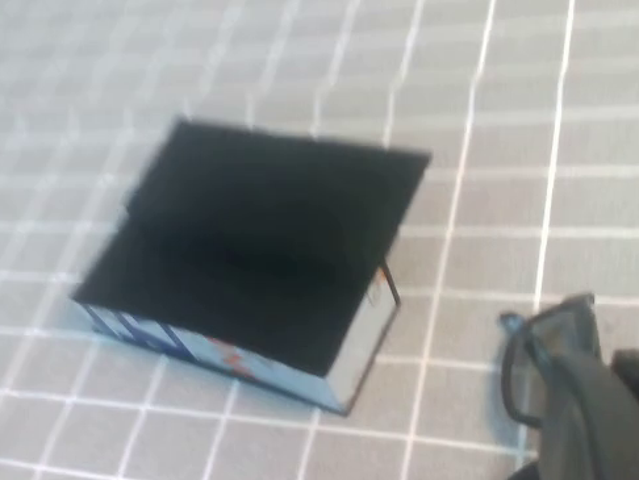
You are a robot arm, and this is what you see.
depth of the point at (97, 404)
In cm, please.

43 cm.

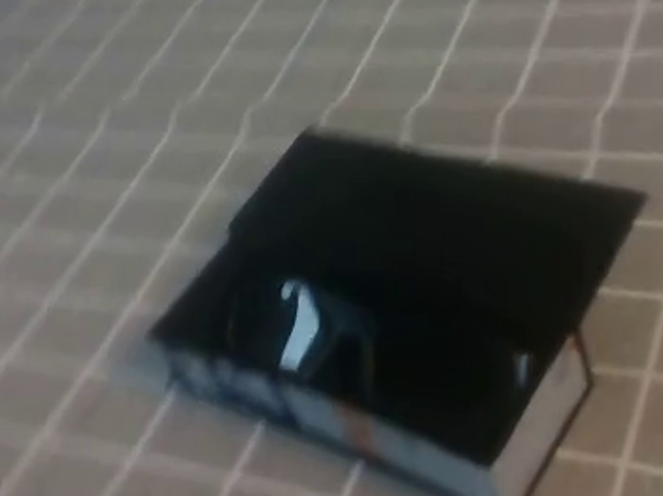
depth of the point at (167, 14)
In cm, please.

76 cm.

